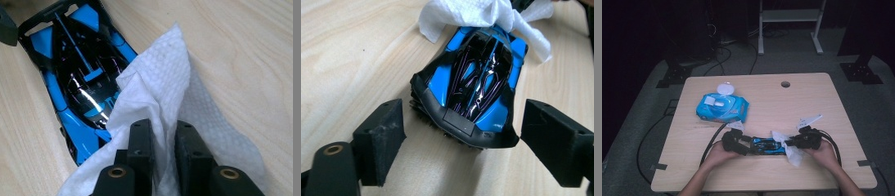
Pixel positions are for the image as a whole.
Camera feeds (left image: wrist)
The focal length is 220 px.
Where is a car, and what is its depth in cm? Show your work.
Position in the image: (76, 76)
Opposite edges: (48, 92), (135, 53)
Size in the image = √((135 − 48)² + (92 − 53)²) = 95 px
Real size ≈ 6.6 cm
Distance from the camera = focal length × real size ÷ size in the image = 220 × 6.6 ÷ 95 = 15.3 cm
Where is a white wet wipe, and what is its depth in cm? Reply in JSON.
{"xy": [152, 95], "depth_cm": 9.6}
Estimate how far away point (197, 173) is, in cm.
7.0
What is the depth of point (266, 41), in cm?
15.4
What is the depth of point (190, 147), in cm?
7.6
